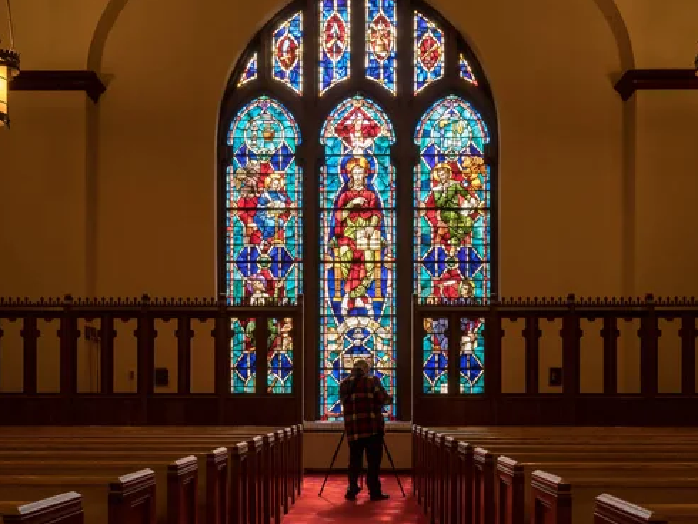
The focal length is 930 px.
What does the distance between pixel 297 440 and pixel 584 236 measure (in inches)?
210

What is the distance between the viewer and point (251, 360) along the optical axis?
12.7 meters

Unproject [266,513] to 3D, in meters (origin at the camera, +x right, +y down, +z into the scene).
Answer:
(-0.58, 1.77, 6.53)

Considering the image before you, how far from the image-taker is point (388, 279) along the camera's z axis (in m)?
13.2

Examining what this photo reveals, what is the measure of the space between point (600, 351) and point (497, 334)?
363 cm

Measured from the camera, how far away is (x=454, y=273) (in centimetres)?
1314

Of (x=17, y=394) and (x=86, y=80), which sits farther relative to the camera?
(x=86, y=80)

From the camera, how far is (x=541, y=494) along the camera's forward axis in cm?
337

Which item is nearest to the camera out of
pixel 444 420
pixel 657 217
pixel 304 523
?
pixel 304 523

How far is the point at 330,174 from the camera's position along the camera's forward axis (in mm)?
13411

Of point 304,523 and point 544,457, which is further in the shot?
point 304,523

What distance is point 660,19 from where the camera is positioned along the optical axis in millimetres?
12240

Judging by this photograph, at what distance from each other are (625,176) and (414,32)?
3.68 m

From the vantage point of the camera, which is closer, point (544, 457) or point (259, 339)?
point (544, 457)

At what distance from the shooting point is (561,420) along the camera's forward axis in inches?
357

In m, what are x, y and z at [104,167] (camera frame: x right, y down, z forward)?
(-3.32, -1.28, 12.71)

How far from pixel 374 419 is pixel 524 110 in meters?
5.61

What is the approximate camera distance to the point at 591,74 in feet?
41.6

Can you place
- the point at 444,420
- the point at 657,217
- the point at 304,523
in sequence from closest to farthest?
1. the point at 304,523
2. the point at 444,420
3. the point at 657,217

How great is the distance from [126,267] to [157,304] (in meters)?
3.15

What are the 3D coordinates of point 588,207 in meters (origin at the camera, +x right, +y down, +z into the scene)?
(3.24, -0.73, 12.56)

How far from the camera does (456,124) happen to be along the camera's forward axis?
13460mm

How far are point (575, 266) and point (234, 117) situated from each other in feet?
17.3
